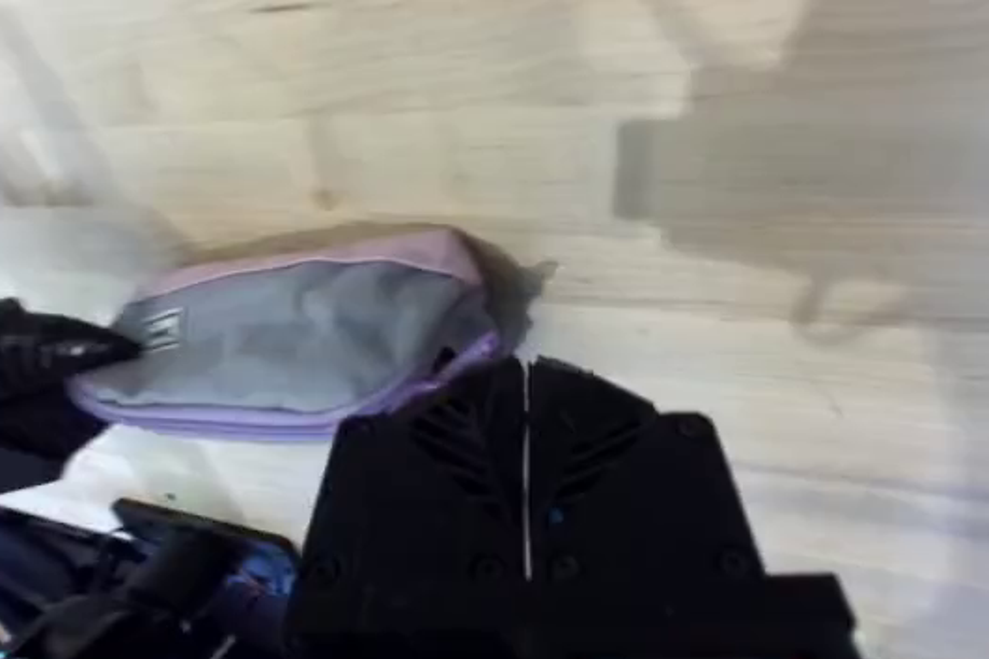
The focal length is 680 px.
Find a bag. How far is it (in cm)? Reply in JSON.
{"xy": [288, 348], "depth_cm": 27.5}
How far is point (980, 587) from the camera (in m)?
0.319
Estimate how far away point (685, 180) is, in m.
0.258
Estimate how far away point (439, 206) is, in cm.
30.6
